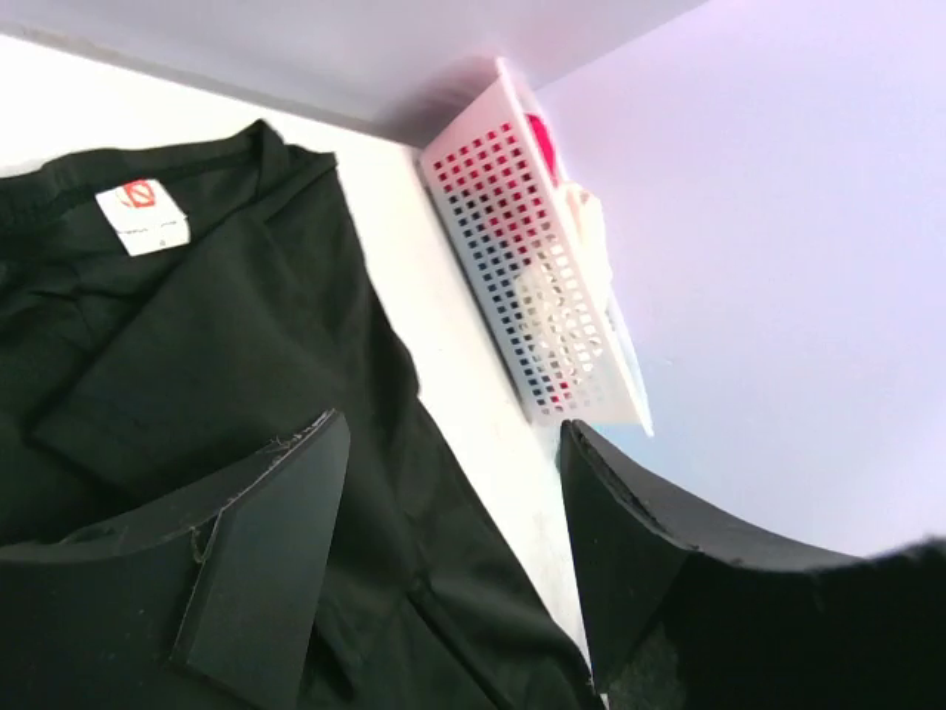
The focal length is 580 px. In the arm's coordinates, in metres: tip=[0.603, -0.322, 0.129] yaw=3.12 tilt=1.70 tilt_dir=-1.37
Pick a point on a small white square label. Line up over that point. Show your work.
Small white square label: pixel (145, 218)
Where the gripper would land: (195, 534)
Gap right in the image: about -0.075 m
Gap up in the image: about 0.084 m
Image right, in the arm's axes = (cos(yaw), sin(yaw)) = (cos(3.12), sin(3.12)) = (-1.000, 0.022)
Image up, in the arm's axes = (-sin(yaw), cos(yaw)) = (-0.022, -1.000)
Move = gap right * image right + gap up * image up = -0.075 * (-1.000, 0.022) + 0.084 * (-0.022, -1.000) = (0.073, -0.086) m
Goal = tip + move = (0.603, -0.322) + (0.073, -0.086) = (0.676, -0.408) m
Distance to move = sqrt(0.073^2 + (-0.086)^2) = 0.113 m
Already lined up (within 0.02 m)? 0.113 >= 0.02, so no
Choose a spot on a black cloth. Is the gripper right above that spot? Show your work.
Black cloth: pixel (152, 369)
Where the gripper would land: (195, 534)
Gap right in the image: about -0.041 m
Gap up in the image: about 0.033 m
Image right, in the arm's axes = (cos(yaw), sin(yaw)) = (cos(3.12), sin(3.12)) = (-1.000, 0.022)
Image up, in the arm's axes = (-sin(yaw), cos(yaw)) = (-0.022, -1.000)
Move = gap right * image right + gap up * image up = -0.041 * (-1.000, 0.022) + 0.033 * (-0.022, -1.000) = (0.040, -0.034) m
Goal = tip + move = (0.603, -0.322) + (0.040, -0.034) = (0.643, -0.356) m
Distance to move = sqrt(0.040^2 + (-0.034)^2) = 0.052 m
Lined up (within 0.02 m)? 0.052 >= 0.02, so no
